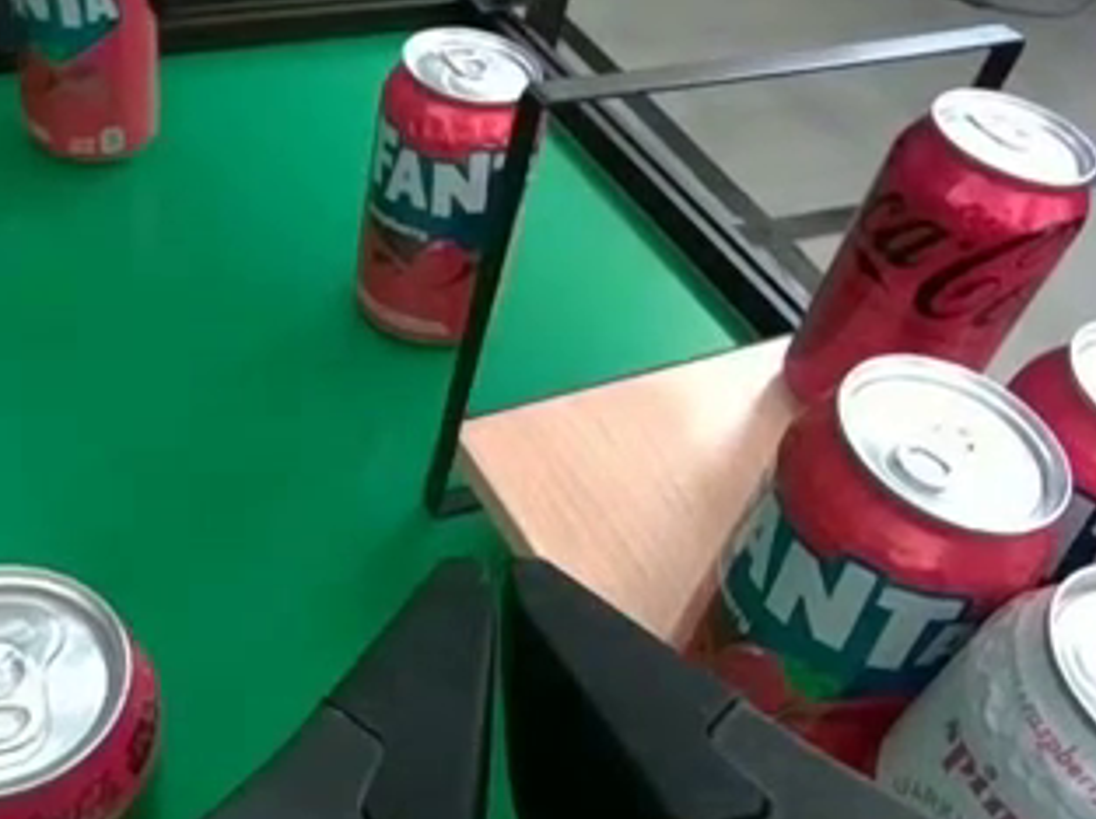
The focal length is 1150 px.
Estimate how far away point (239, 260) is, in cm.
52.4
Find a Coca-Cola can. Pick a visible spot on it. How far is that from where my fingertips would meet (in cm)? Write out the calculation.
Where the fingertips would meet: pixel (517, 617), depth ≈ 10.9 cm
Coca-Cola can: pixel (940, 243), depth ≈ 36.6 cm
Forward = object depth - fingertip depth = 36.6 - 10.9 = 25.7 cm
Right of the fingertips ≈ 16.1 cm
Down from the fingertips ≈ -7.6 cm
Total distance = √(forward² + right² + down²) = √(25.7² + 16.1² + (-7.6)²) = 31.3 cm
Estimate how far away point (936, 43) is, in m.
0.380
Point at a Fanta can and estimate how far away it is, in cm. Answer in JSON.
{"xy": [887, 558], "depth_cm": 24.8}
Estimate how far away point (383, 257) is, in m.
0.476
